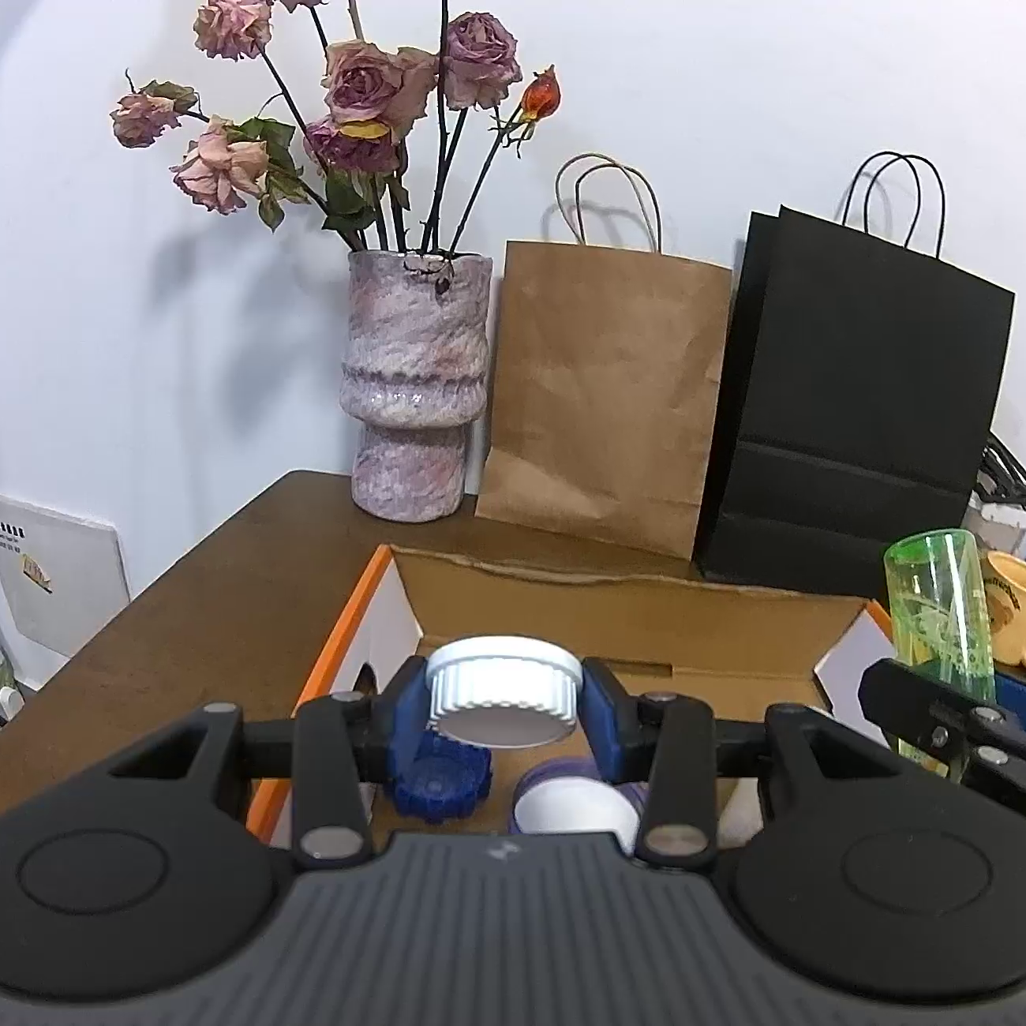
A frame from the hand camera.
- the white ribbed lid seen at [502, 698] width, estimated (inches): 1.4
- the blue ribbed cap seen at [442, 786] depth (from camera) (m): 0.259
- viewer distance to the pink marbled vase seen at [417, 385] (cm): 47.9
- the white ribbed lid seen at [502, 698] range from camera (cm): 12.9
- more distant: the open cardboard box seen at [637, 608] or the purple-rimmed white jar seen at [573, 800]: open cardboard box
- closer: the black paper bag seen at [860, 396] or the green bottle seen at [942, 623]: green bottle
